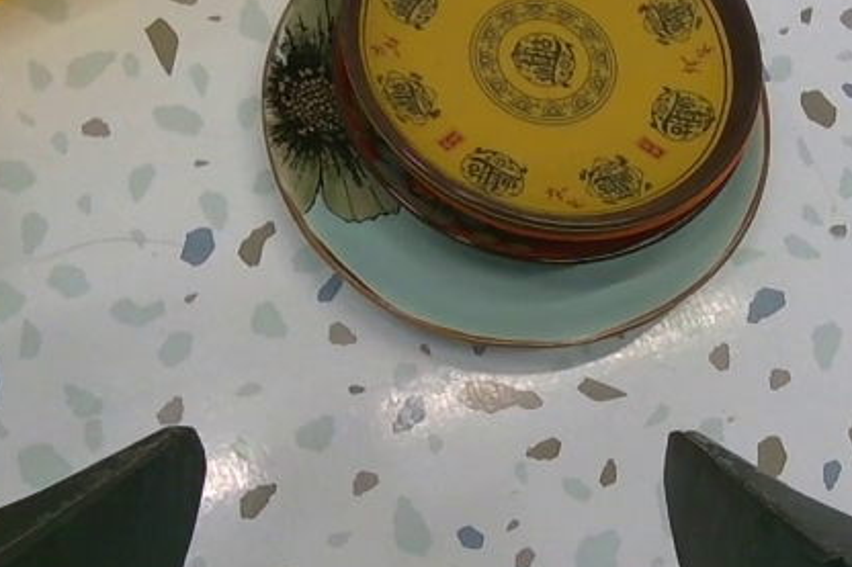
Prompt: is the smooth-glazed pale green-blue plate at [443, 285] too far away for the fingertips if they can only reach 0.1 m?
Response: yes

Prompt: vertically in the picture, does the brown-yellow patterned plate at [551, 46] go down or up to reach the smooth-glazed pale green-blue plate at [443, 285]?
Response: down

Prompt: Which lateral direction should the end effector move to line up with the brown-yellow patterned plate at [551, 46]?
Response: right

